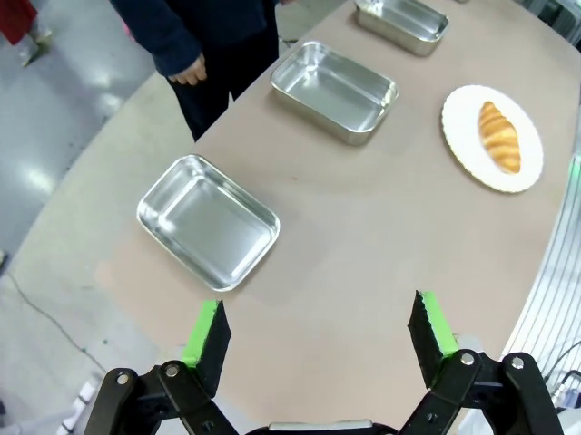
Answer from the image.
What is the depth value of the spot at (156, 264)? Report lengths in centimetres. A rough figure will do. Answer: 48 cm
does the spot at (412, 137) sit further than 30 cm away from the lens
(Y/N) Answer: Y
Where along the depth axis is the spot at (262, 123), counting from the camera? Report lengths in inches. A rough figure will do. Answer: 21 in
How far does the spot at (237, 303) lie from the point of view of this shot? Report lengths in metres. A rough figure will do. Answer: 0.46 m
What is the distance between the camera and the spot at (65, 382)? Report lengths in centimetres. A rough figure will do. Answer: 121 cm
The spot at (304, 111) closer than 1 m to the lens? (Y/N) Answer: Y
